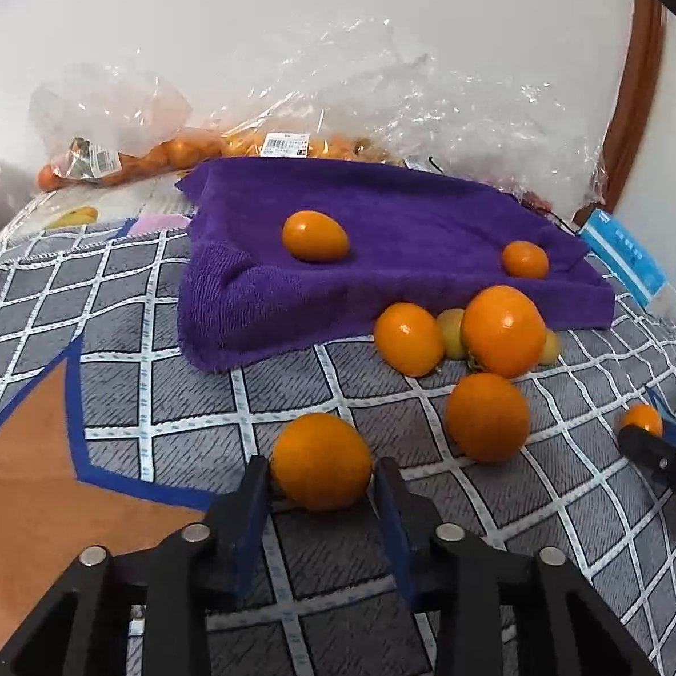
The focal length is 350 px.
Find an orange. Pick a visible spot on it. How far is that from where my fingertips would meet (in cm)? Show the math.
Where the fingertips would meet: at (321, 468), depth ≈ 13.1 cm
Orange: at (320, 460), depth ≈ 10.5 cm
Ahead = object depth - fingertip depth = 10.5 - 13.1 = -2.6 cm
Right of the fingertips ≈ 0.0 cm
Down from the fingertips ≈ -0.9 cm
Straight-line distance = √(ahead² + right² + down²) = √((-2.6)² + 0.0² + (-0.9)²) = 2.8 cm
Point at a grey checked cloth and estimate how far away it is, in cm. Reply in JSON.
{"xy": [323, 641], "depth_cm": 8.6}
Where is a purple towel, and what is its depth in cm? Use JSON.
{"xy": [428, 236], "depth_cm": 27.3}
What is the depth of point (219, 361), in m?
0.145
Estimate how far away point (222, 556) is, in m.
0.069
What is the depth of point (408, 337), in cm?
15.4
